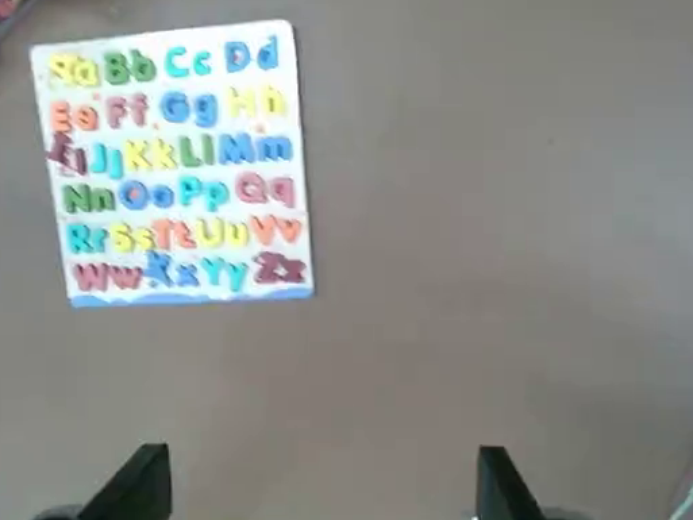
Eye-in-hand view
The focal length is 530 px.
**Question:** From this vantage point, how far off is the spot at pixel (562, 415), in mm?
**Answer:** 603mm.

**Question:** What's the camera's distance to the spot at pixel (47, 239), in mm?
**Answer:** 633mm.

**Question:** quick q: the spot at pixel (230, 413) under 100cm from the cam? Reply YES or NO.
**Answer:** YES.

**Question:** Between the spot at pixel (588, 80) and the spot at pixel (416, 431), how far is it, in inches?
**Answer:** 17.1in.

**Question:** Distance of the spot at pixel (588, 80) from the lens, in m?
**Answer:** 0.546m.

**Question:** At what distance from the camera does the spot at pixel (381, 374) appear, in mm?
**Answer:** 617mm.

